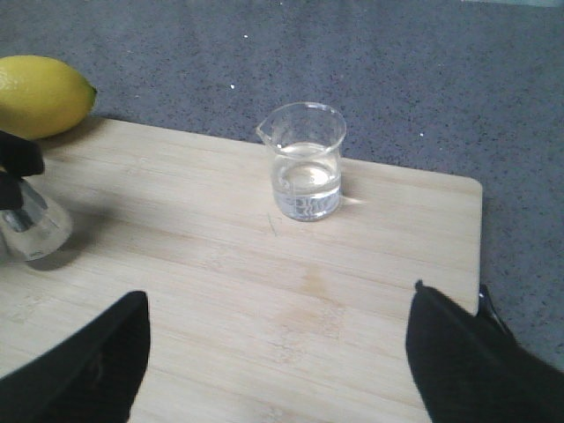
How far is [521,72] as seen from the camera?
40.6 centimetres

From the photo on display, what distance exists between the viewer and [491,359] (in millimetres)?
79

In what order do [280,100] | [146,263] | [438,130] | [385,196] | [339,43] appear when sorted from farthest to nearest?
[339,43], [280,100], [438,130], [385,196], [146,263]

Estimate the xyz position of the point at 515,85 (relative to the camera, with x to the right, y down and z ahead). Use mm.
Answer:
(208, -105, 393)

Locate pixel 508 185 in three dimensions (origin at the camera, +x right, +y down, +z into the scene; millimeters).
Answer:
(160, -12, 312)

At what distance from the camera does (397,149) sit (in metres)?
0.35

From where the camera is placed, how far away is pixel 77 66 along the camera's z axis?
0.47 meters

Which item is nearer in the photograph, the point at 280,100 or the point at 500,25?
the point at 280,100

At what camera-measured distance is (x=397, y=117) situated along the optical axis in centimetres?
37.3

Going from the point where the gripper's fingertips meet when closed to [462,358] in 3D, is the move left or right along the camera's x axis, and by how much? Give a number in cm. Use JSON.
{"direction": "right", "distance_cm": 3.5}

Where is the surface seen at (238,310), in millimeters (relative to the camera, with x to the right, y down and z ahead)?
(-26, 60, 238)

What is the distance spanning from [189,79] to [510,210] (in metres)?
0.31

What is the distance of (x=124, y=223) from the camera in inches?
11.32

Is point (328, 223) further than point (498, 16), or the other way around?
point (498, 16)

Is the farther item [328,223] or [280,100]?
[280,100]

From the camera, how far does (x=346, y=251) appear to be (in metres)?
0.26

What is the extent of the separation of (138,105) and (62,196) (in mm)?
137

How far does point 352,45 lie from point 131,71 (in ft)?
0.77

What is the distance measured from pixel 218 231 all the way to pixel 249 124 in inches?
5.33

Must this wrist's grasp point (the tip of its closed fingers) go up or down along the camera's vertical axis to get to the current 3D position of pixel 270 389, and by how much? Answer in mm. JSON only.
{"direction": "down", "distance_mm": 58}

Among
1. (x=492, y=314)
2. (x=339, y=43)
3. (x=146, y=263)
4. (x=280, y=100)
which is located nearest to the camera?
(x=492, y=314)

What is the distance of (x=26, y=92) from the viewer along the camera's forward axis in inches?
12.17

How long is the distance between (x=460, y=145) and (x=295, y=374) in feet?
0.75

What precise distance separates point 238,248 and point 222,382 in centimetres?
8.1

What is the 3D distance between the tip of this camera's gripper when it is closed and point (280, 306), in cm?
12.4

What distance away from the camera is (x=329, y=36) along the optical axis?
478 mm

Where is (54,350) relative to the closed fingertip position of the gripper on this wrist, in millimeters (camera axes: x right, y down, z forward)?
(-45, -3, -34)
